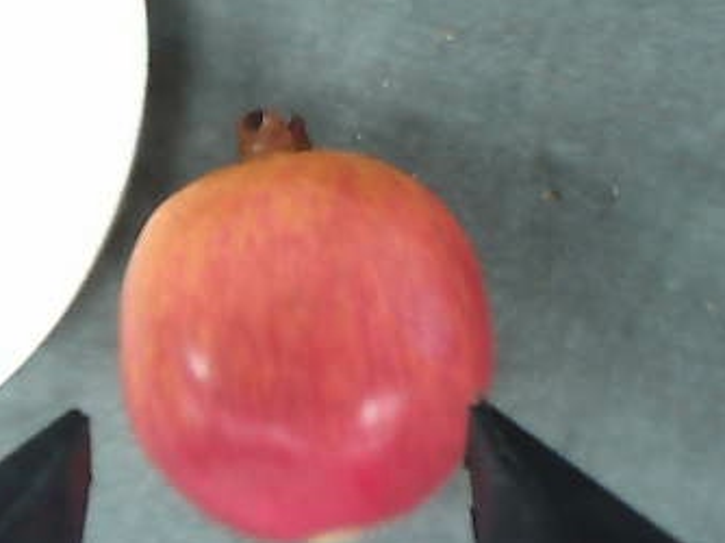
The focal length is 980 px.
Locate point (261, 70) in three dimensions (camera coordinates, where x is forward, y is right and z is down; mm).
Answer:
(245, -25, -51)

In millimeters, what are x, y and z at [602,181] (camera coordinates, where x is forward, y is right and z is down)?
(236, 56, -21)

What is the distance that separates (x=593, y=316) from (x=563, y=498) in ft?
0.45

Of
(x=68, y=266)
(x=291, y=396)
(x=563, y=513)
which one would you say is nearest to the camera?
(x=563, y=513)

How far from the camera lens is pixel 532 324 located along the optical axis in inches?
9.31

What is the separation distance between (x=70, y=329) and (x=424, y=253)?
11.1cm

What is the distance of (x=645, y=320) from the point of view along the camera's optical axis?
0.23 m

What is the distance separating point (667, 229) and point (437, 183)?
2.10 inches

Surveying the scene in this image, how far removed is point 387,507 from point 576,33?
0.407ft

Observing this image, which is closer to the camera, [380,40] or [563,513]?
[563,513]

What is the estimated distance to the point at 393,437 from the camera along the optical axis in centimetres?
17.3

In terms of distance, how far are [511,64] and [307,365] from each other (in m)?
0.11

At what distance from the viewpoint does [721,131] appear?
0.23 meters

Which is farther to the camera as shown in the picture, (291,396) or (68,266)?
(68,266)

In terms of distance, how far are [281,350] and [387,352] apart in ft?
0.06

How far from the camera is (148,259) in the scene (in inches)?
7.18

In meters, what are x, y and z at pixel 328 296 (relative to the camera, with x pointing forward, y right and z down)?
(0.169, -0.006, 0.004)

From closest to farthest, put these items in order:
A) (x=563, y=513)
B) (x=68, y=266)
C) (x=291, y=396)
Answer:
(x=563, y=513)
(x=291, y=396)
(x=68, y=266)

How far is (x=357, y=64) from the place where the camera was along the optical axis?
0.24 m

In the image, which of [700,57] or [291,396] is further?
[700,57]

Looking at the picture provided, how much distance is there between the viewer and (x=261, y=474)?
0.17 meters

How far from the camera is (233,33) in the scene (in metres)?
0.25

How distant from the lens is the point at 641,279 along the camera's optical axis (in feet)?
0.77
